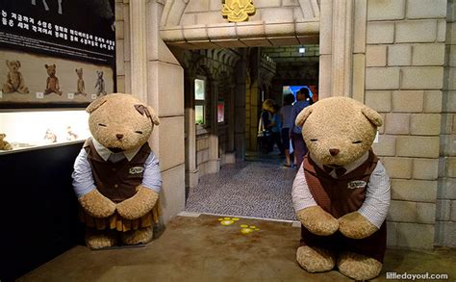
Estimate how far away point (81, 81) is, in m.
3.314
